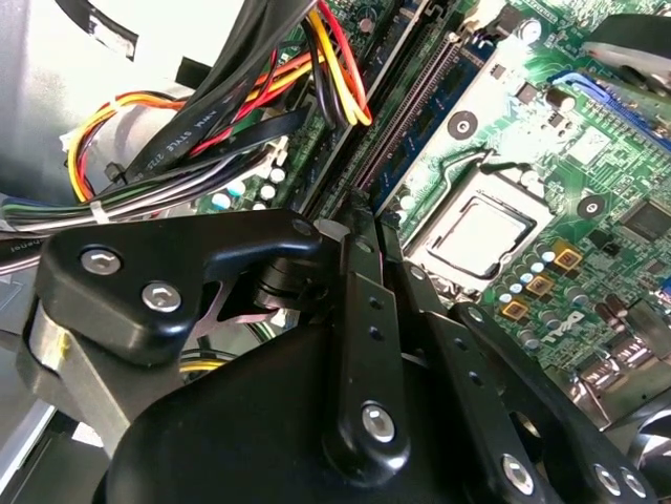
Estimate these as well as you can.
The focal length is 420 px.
Operator: Depth of point (222, 293) from the viewer? Use metres. Roughly is fine.
Robot: 0.10
Operator: How far into the scene is point (130, 366), counting from the camera? Use metres. Roughly is fine.
Robot: 0.07
Operator: Estimate the distance between the camera and point (142, 61). Use metres. Roughly is fine.
Robot: 0.11
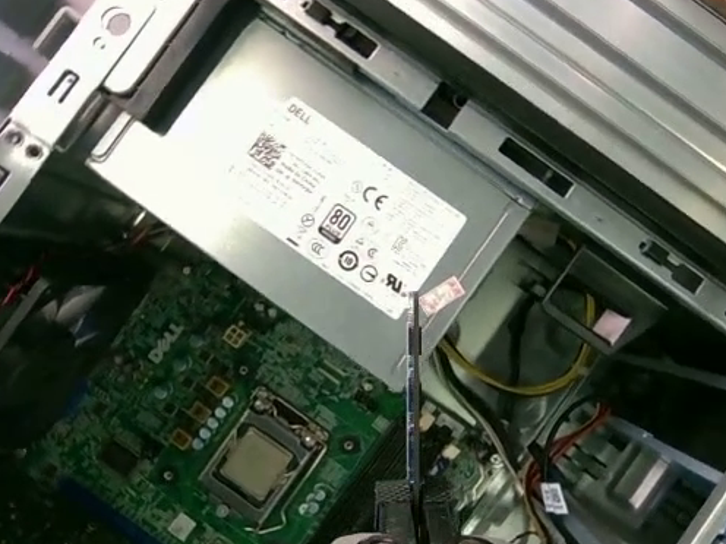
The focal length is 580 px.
Operator: Depth of point (438, 261) from the viewer? Use metres. Roughly is fine.
Robot: 0.20
Operator: How far into the scene is point (527, 512), counting from the camera? Use metres. Roughly is fine.
Robot: 0.34
Operator: Estimate the distance between the camera and point (258, 57). Use metres. Roughly is fine.
Robot: 0.20
